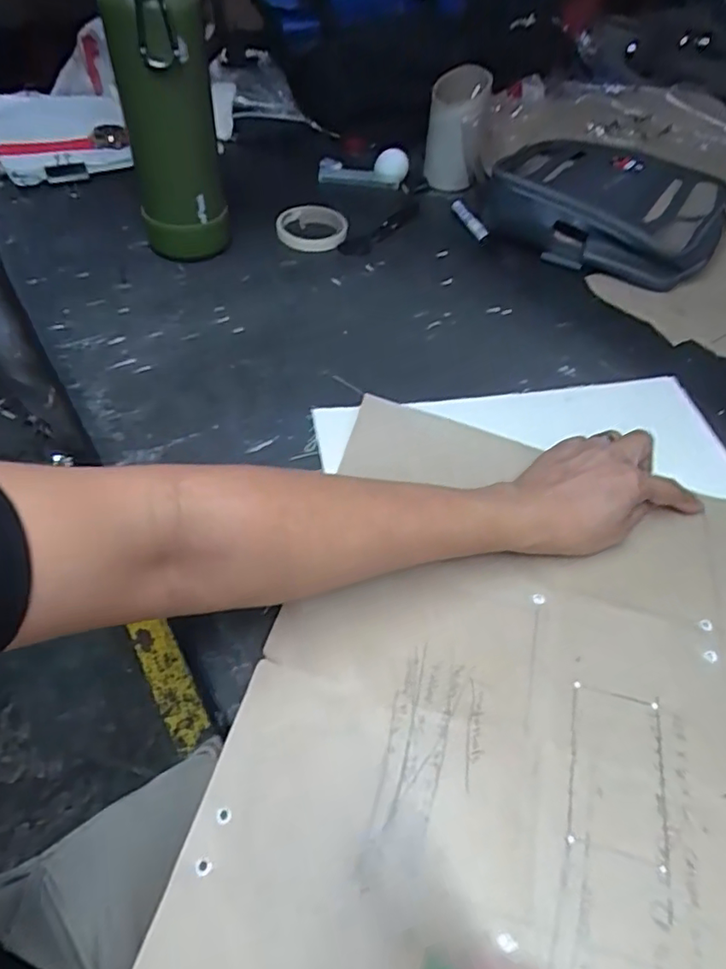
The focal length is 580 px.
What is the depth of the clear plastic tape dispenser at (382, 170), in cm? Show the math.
Edges: (319, 163), (408, 169)
True size ≈ 12.1 cm
Apparent size = sqrt((408 - 319)^2 + (169 - 163)^2) = 89 px
Depth = focal length * true size / apparent size = 580 * 12.1 / 89 = 78.9 cm
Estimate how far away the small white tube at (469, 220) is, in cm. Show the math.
Edges: (452, 202), (485, 238)
True size ≈ 6.5 cm
Apparent size = sqrt((485 - 452)^2 + (238 - 202)^2) = 49 px
Depth = focal length * true size / apparent size = 580 * 6.5 / 49 = 76.9 cm
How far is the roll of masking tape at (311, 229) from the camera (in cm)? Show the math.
Edges: (275, 228), (348, 228)
True size ≈ 8.7 cm
Apparent size = 348 - 275 = 73 px
Depth = focal length * true size / apparent size = 580 * 8.7 / 73 = 69.1 cm
